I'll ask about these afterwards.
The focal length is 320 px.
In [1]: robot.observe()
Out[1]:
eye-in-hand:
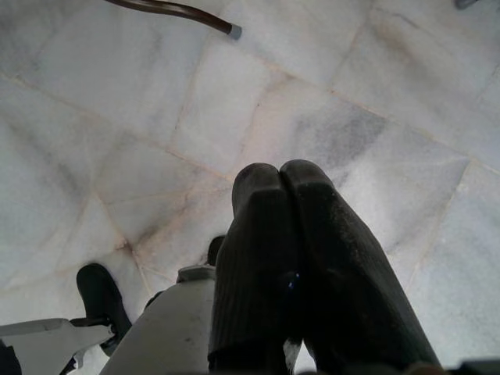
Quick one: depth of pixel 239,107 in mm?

644 millimeters

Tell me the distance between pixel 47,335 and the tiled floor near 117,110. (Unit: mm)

428 millimeters

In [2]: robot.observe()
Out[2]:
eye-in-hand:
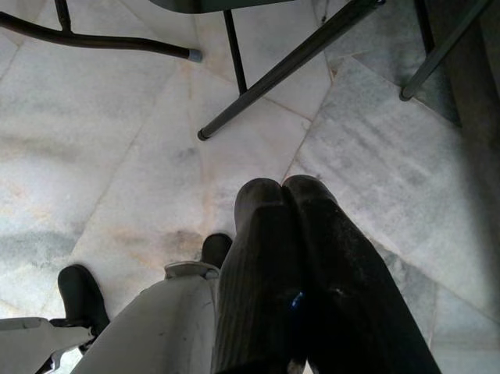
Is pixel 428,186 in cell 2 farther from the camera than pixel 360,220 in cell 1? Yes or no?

yes

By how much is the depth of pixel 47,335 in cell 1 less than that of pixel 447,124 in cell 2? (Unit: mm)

263 millimeters

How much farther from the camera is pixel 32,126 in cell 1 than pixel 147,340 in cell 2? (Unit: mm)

506 millimeters

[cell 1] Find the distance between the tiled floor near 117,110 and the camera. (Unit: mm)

654 millimeters

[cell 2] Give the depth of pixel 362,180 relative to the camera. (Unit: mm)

659 millimeters

